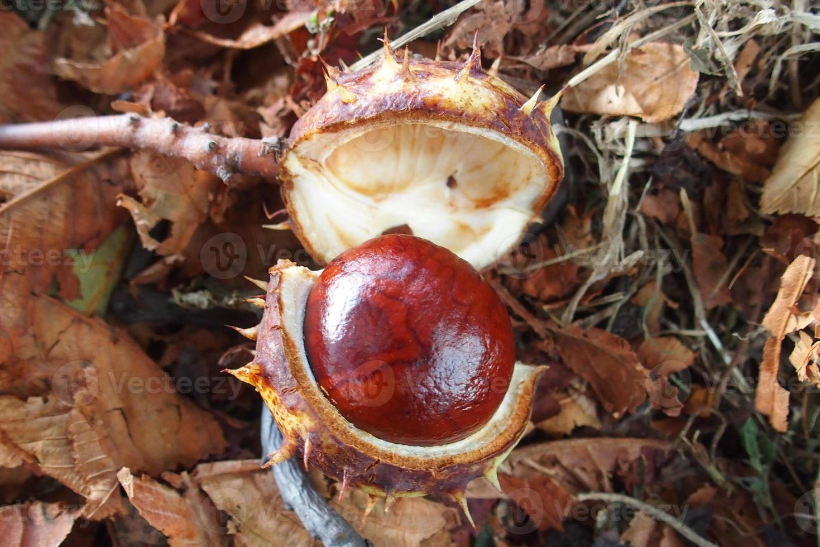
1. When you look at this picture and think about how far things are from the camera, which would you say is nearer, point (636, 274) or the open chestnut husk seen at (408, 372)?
The open chestnut husk seen at (408, 372)
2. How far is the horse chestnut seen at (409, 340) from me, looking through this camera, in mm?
104 mm
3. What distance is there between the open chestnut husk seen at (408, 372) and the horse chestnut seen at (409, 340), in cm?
0.5 cm
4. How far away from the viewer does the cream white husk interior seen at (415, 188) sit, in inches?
5.5 in
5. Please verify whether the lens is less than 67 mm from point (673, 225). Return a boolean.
False
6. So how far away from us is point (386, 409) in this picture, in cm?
10.4 cm
